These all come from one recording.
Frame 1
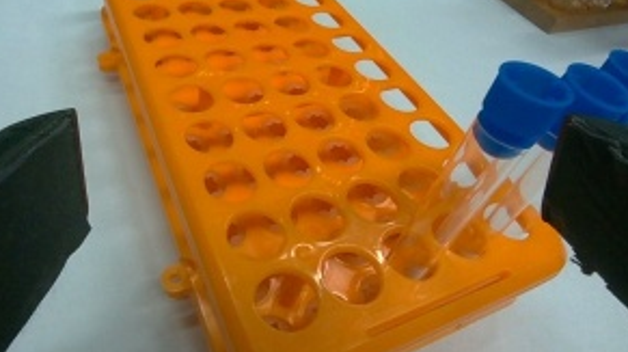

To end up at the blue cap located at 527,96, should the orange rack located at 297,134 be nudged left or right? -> right
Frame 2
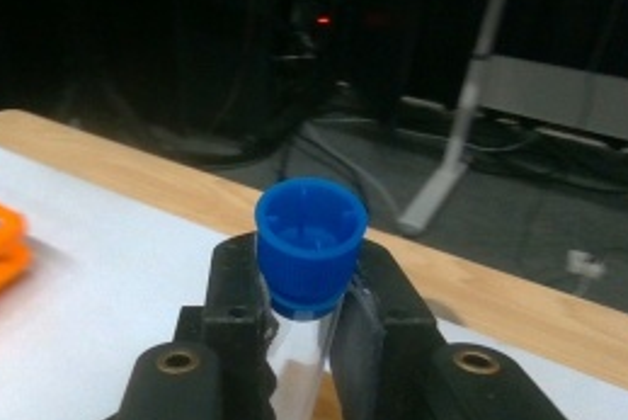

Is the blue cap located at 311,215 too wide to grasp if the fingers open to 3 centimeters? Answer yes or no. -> No.
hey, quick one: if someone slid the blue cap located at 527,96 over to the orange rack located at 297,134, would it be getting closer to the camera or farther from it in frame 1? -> farther
